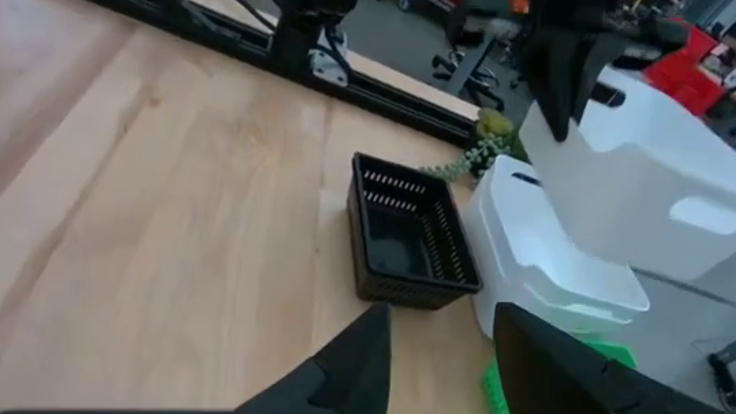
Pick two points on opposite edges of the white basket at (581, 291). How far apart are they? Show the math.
Real size ≈ 17.9 cm
Opposite edges: (466, 208), (587, 332)
Size in the image = √((587 - 466)² + (332 - 208)²) = 173 px
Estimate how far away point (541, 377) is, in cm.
7.9
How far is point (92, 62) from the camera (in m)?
0.432
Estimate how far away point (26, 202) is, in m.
0.307
